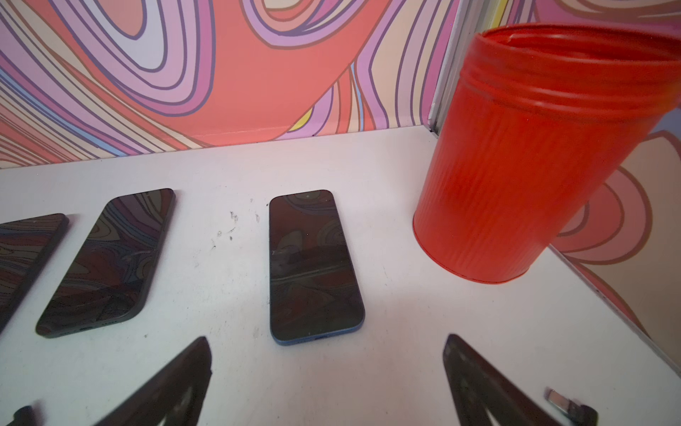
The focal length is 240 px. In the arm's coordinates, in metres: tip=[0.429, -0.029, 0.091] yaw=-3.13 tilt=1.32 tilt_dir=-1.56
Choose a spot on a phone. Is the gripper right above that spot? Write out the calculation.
Phone: pixel (100, 295)
Where the gripper would land: (329, 404)
Gap right in the picture ≈ -0.187 m
Gap up in the picture ≈ 0.064 m
Picture right, in the arm's axes = (cos(yaw), sin(yaw)) = (cos(-3.13), sin(-3.13)) = (-1.000, -0.012)
Picture up, in the arm's axes = (-sin(yaw), cos(yaw)) = (0.012, -1.000)
Move = gap right · picture right + gap up · picture up = -0.187 · (-1.000, -0.012) + 0.064 · (0.012, -1.000) = (0.188, -0.062) m
New position = tip + move = (0.429, -0.029) + (0.188, -0.062) = (0.617, -0.091) m
Length of the move = √(0.188² + (-0.062)²) = 0.198 m
Lined up (within 0.02 m)? 0.198 ≥ 0.02, so no
